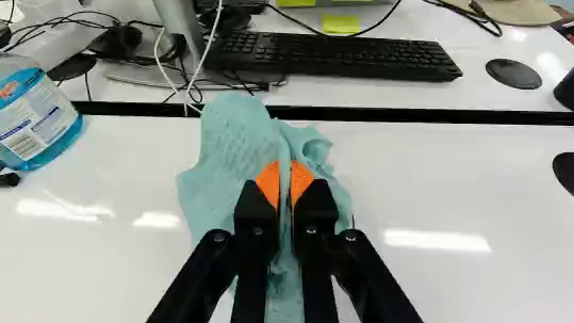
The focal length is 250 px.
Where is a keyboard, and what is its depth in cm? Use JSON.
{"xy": [330, 57], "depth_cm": 44.7}
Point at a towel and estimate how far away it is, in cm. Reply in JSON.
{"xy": [228, 157], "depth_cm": 19.0}
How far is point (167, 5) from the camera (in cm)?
35.5
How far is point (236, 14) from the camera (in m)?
0.543
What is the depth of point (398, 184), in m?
0.317
